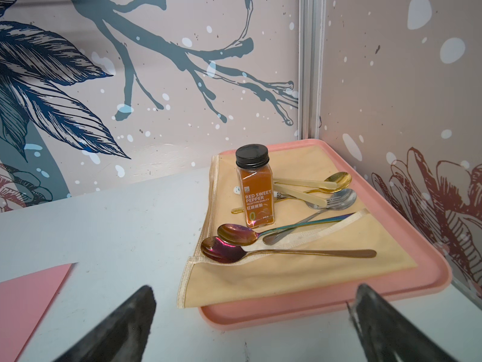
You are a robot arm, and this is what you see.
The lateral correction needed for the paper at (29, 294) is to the left.
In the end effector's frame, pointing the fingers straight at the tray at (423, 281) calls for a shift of 6.7 inches to the right and 3.7 inches down.
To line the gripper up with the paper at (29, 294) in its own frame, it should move 11.0 inches to the left and 5.6 inches down.
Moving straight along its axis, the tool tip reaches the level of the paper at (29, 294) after 3.9 inches.
